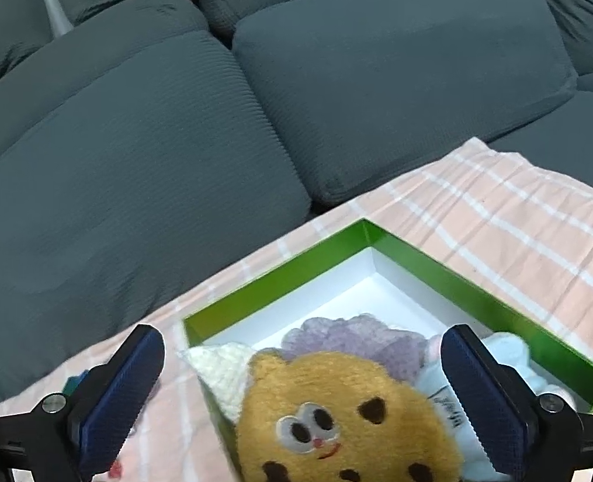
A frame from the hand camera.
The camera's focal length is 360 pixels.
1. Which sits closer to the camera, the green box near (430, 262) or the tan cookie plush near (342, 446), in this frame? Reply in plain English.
I'd say the tan cookie plush.
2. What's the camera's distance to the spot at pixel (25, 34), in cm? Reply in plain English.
The camera is 49.7 centimetres from the spot at pixel (25, 34).
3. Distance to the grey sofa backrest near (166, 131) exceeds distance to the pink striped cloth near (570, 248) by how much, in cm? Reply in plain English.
By about 16.6 centimetres.
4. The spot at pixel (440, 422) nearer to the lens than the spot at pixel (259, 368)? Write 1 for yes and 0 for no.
1
